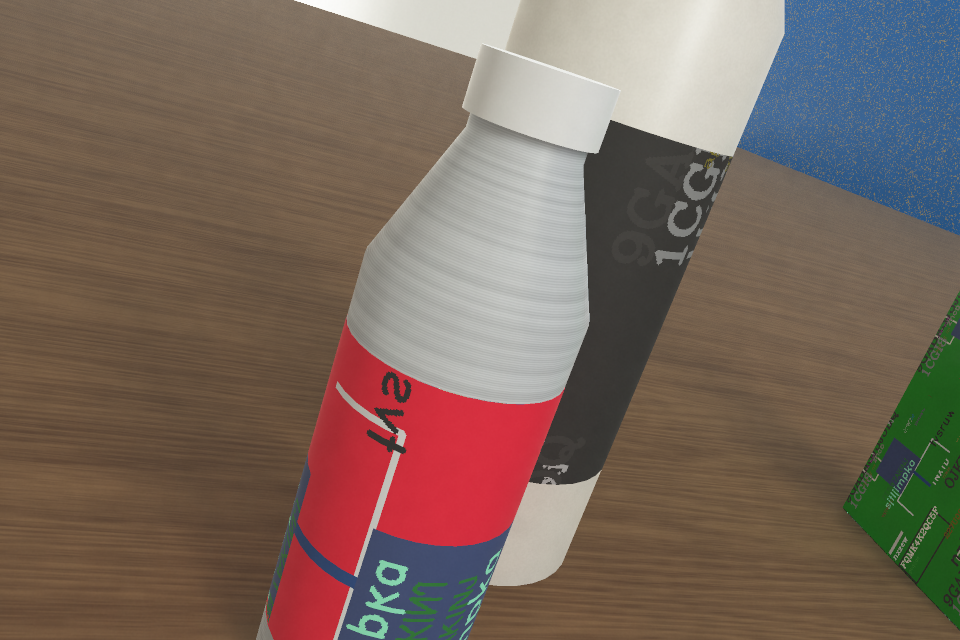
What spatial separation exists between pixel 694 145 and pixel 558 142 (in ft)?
0.258

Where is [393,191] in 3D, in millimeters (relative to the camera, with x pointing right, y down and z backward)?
(-81, -120, -765)

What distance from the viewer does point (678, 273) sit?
0.811 ft

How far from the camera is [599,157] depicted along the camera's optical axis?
220 mm

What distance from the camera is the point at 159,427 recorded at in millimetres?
290

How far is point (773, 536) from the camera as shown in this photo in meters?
0.361

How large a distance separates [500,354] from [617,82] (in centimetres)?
9.2

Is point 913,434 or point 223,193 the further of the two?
point 223,193

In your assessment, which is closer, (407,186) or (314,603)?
(314,603)

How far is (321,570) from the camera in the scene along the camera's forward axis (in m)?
0.183

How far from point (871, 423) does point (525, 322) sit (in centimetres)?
48.3

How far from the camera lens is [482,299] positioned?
158 millimetres

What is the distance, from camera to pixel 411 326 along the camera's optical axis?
16.2 cm

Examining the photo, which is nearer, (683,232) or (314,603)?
(314,603)

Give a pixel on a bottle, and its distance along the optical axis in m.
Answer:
(447, 370), 0.162 m

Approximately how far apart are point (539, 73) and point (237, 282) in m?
0.318

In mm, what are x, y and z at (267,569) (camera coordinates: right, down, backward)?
(-62, 73, -241)

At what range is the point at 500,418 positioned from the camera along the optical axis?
168 millimetres
